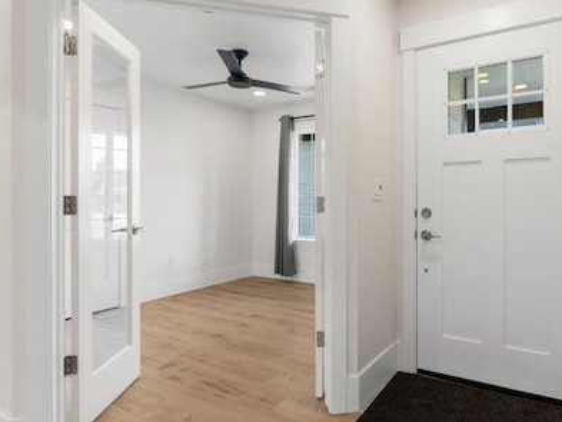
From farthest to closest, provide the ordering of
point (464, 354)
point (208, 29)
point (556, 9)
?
point (208, 29) > point (464, 354) > point (556, 9)

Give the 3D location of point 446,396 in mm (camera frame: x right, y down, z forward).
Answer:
(946, 1053, 2070)

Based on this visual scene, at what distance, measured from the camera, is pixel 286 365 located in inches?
106

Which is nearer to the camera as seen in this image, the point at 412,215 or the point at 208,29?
the point at 412,215

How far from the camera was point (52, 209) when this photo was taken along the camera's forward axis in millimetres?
1901

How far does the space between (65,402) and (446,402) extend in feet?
6.20

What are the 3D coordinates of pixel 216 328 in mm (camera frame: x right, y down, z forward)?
(-523, 1030, 3597)

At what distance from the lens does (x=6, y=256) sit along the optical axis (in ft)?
6.33

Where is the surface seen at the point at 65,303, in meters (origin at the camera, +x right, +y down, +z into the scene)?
(-0.95, 0.42, 1.99)

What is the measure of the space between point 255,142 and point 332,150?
4033 mm

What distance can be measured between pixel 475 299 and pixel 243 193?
418cm

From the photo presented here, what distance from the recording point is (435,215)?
90.0 inches

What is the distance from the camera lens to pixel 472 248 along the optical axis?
7.07 ft

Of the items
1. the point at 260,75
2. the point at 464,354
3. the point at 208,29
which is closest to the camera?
the point at 464,354

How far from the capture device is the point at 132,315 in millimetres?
2599

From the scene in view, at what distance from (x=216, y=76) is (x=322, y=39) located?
2619 mm

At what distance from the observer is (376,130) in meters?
2.19

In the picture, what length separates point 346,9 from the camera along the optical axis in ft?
6.46

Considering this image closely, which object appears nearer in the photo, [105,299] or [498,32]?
[498,32]

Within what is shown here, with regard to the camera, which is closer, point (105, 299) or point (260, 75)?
point (105, 299)

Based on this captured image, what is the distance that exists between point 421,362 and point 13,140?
7.98 feet

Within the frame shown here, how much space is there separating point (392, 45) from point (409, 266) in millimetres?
1434

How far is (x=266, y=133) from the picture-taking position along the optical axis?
5781 mm
